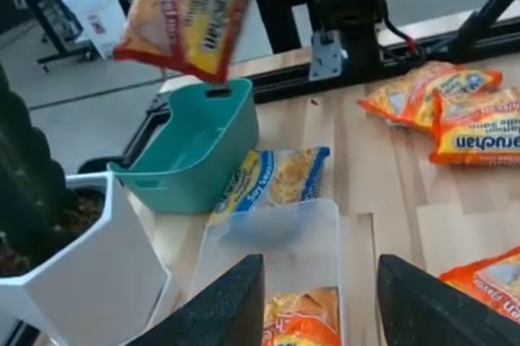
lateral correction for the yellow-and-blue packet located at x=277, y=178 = Left
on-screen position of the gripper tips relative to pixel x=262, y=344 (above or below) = Above
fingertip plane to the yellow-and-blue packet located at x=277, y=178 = 356 millimetres
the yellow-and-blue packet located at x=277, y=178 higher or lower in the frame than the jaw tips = Higher
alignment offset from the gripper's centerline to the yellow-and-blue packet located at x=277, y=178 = Left by 18 millimetres, down by 85 millimetres
